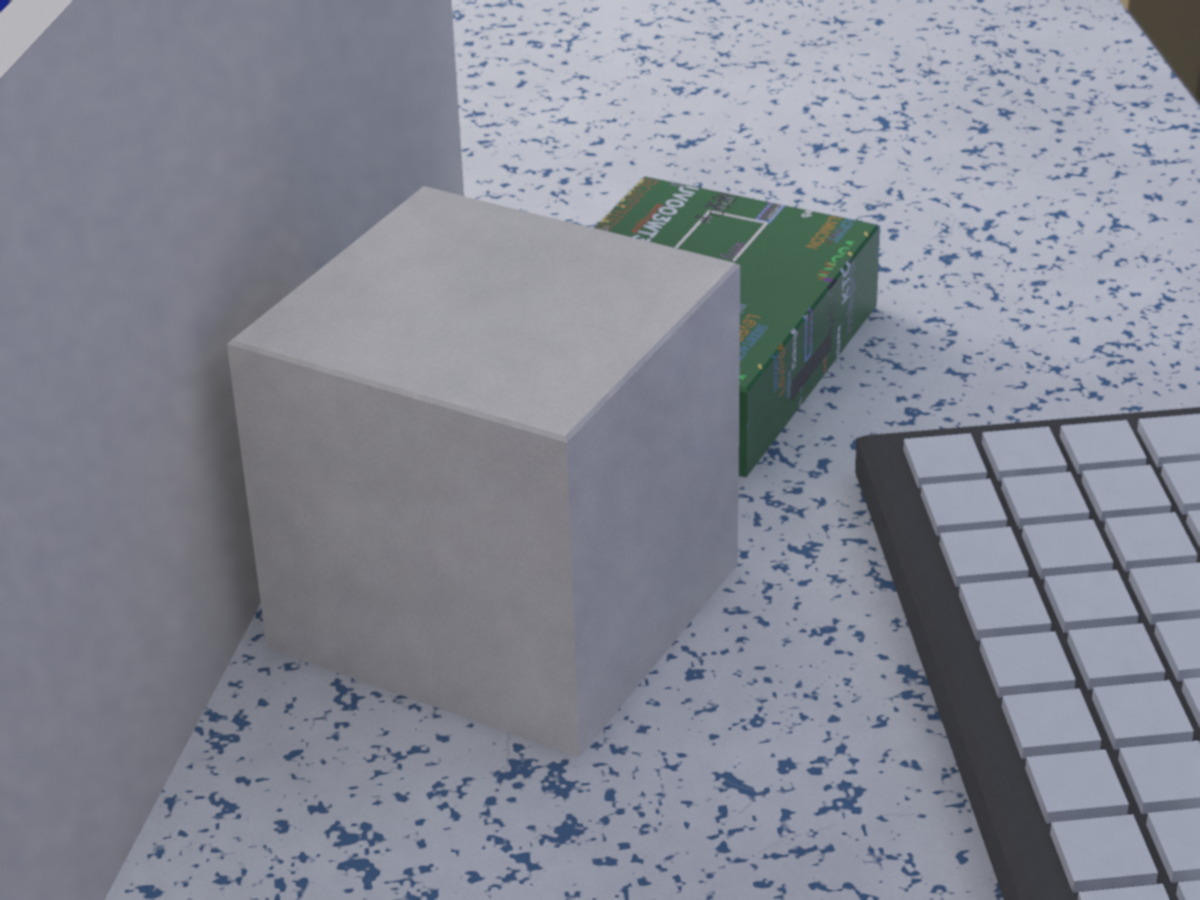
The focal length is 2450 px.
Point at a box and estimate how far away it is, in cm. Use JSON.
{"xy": [493, 461], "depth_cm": 48.1}
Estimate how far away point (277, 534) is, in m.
0.53
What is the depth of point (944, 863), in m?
0.49
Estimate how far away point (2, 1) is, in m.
0.58
